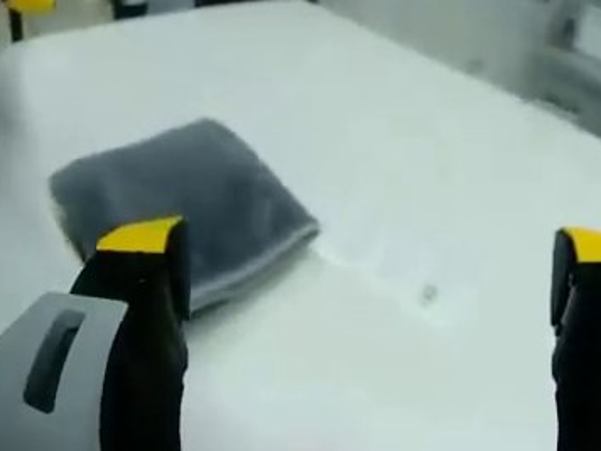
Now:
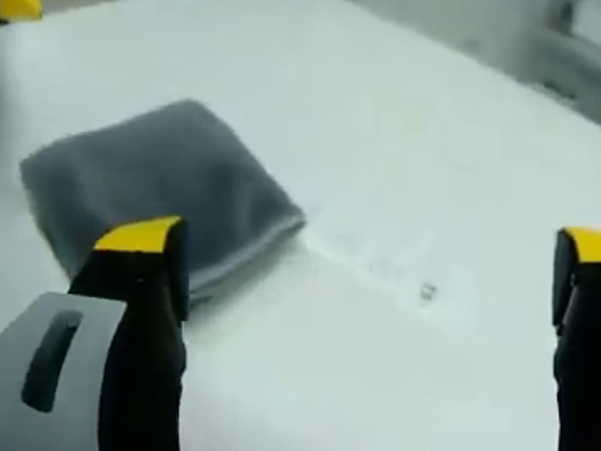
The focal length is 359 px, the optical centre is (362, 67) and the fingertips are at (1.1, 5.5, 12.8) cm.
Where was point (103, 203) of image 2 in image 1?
[132, 215]
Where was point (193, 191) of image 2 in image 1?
[213, 204]
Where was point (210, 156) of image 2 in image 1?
[228, 170]
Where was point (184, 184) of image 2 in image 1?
[206, 198]
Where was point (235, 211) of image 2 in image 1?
[253, 223]
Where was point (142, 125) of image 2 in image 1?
[164, 143]
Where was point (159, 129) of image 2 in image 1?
[180, 146]
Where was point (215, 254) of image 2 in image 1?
[232, 261]
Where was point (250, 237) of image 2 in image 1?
[266, 245]
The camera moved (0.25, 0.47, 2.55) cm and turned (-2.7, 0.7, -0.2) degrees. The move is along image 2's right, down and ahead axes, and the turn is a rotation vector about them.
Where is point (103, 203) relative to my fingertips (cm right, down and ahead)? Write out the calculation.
In image 1: (132, 215)
Lens distortion: too large to triangulate
Depth ≈ 17.9 cm
Right of the camera ≈ -17.2 cm
Down from the camera ≈ 9.0 cm
Offset = (right, down, depth) − fingertips = (-17.2, 9.0, 17.9) − (1.1, 5.5, 12.8) = (-18.3, 3.5, 5.1) cm
Between the fingers? no
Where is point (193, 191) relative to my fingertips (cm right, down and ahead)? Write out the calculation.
In image 1: (213, 204)
Lens distortion: too large to triangulate
Depth ≈ 22.5 cm
Right of the camera ≈ -12.1 cm
Down from the camera ≈ 8.9 cm
Offset = (right, down, depth) − fingertips = (-12.1, 8.9, 22.5) − (1.1, 5.5, 12.8) = (-13.2, 3.4, 9.7) cm
Between the fingers? no
